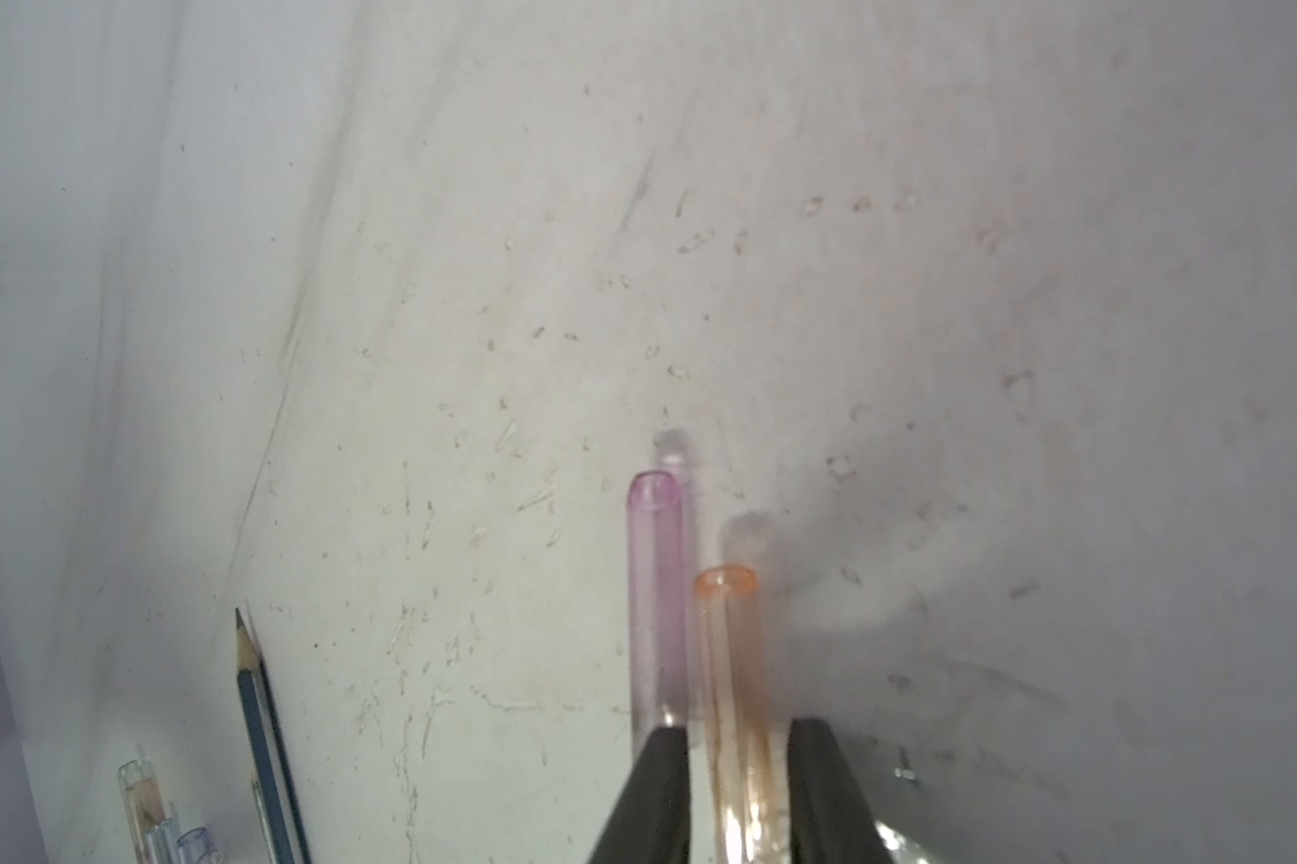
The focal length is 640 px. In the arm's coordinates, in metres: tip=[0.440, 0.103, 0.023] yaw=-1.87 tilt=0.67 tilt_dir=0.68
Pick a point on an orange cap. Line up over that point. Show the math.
Orange cap: pixel (731, 649)
Going straight down, the gripper lands at: (750, 744)
Gap right in the picture ~ -0.004 m
Gap up in the picture ~ 0.013 m
Picture right, in the arm's axes = (cos(yaw), sin(yaw)) = (cos(-1.87), sin(-1.87)) = (-0.295, -0.956)
Picture up, in the arm's axes = (-sin(yaw), cos(yaw)) = (0.956, -0.295)
Move = gap right * picture right + gap up * picture up = -0.004 * (-0.295, -0.956) + 0.013 * (0.956, -0.295) = (0.014, 0.000) m
New position = tip + move = (0.440, 0.103) + (0.014, 0.000) = (0.454, 0.103) m
Distance to move = sqrt(0.014**2 + 0.000**2) = 0.014 m
Lined up before the move (within 0.02 m)? 0.014 < 0.02, so yes
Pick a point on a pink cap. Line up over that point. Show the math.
Pink cap: pixel (658, 591)
Going straight down, the gripper lands at: (750, 744)
Gap right in the picture ~ -0.018 m
Gap up in the picture ~ 0.018 m
Picture right, in the arm's axes = (cos(yaw), sin(yaw)) = (cos(-1.87), sin(-1.87)) = (-0.295, -0.956)
Picture up, in the arm's axes = (-sin(yaw), cos(yaw)) = (0.956, -0.295)
Move = gap right * picture right + gap up * picture up = -0.018 * (-0.295, -0.956) + 0.018 * (0.956, -0.295) = (0.023, 0.012) m
New position = tip + move = (0.440, 0.103) + (0.023, 0.012) = (0.463, 0.115) m
Distance to move = sqrt(0.023**2 + 0.012**2) = 0.026 m
Lined up before the move (within 0.02 m)? 0.026 >= 0.02, so no
